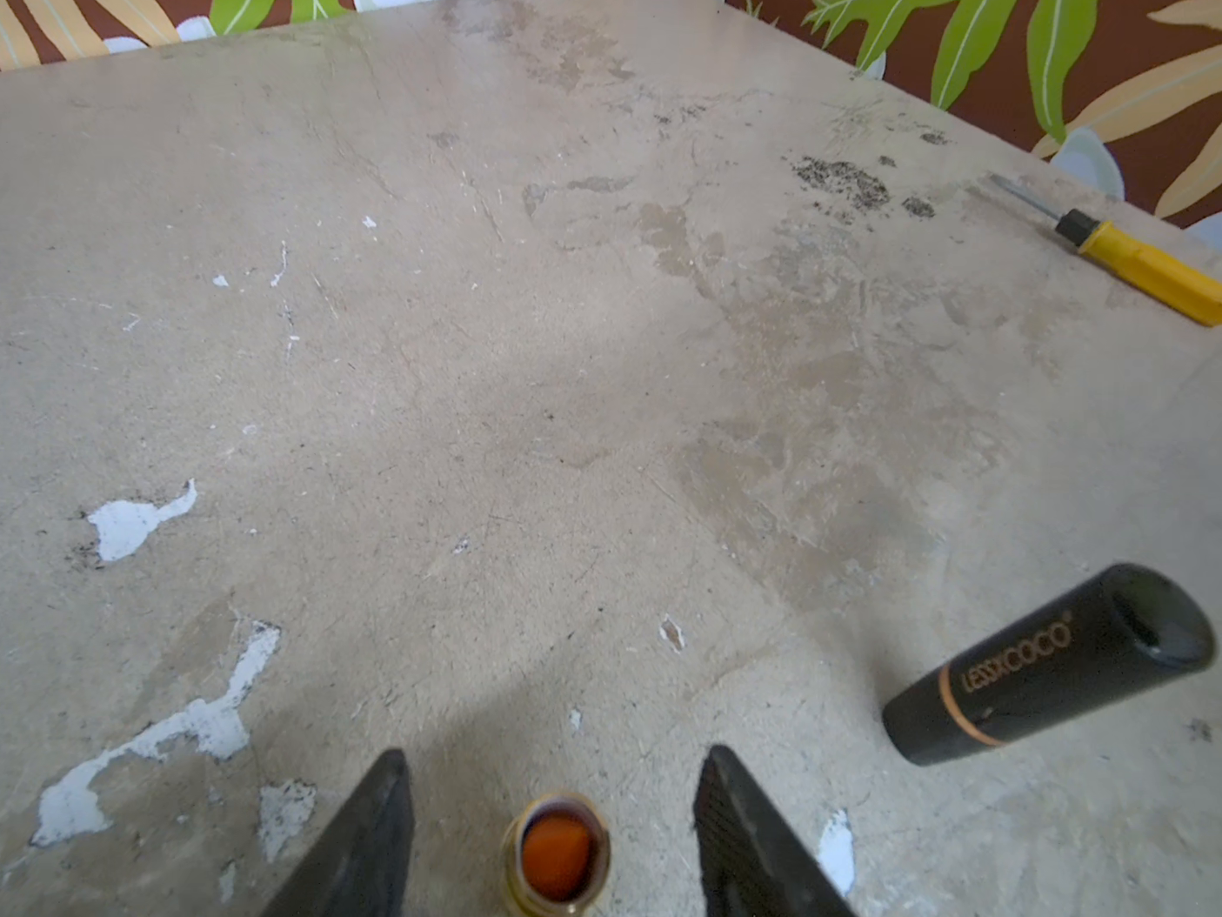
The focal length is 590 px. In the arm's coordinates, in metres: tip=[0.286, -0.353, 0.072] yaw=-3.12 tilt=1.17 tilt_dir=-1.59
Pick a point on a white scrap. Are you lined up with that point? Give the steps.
White scrap: pixel (124, 521)
Going straight down, the gripper lands at: (558, 792)
Error right in the picture ≈ -0.131 m
Error up in the picture ≈ 0.079 m
Picture right, in the arm's axes = (cos(yaw), sin(yaw)) = (cos(-3.12), sin(-3.12)) = (-1.000, -0.022)
Picture up, in the arm's axes = (-sin(yaw), cos(yaw)) = (0.022, -1.000)
Move = error right · picture right + error up · picture up = -0.131 · (-1.000, -0.022) + 0.079 · (0.022, -1.000) = (0.133, -0.076) m
New position = tip + move = (0.286, -0.353) + (0.133, -0.076) = (0.419, -0.429) m
Length of the move = √(0.133² + (-0.076)²) = 0.153 m
Lined up (within 0.02 m)? 0.153 ≥ 0.02, so no
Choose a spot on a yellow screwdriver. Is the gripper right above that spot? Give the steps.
Yellow screwdriver: pixel (1162, 275)
Going straight down, the gripper lands at: (558, 792)
Error right in the picture ≈ 0.319 m
Error up in the picture ≈ 0.239 m
Picture right, in the arm's axes = (cos(yaw), sin(yaw)) = (cos(-3.12), sin(-3.12)) = (-1.000, -0.022)
Picture up, in the arm's axes = (-sin(yaw), cos(yaw)) = (0.022, -1.000)
Move = error right · picture right + error up · picture up = 0.319 · (-1.000, -0.022) + 0.239 · (0.022, -1.000) = (-0.314, -0.246) m
New position = tip + move = (0.286, -0.353) + (-0.314, -0.246) = (-0.028, -0.599) m
Length of the move = √((-0.314)² + (-0.246)²) = 0.399 m
Lined up (within 0.02 m)? 0.399 ≥ 0.02, so no
